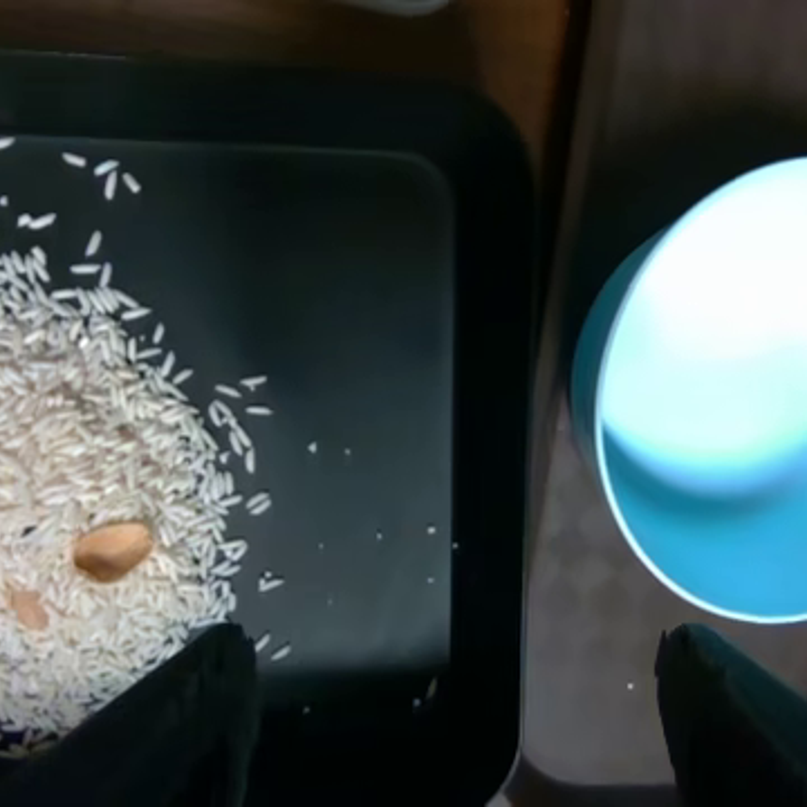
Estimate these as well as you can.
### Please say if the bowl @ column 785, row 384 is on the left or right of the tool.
right

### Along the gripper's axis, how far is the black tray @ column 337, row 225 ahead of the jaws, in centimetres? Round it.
13 centimetres

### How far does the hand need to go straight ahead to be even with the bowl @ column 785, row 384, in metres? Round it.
0.14 metres

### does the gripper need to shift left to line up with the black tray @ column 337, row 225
yes

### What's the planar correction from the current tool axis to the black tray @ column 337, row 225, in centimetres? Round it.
3 centimetres left, then 3 centimetres up

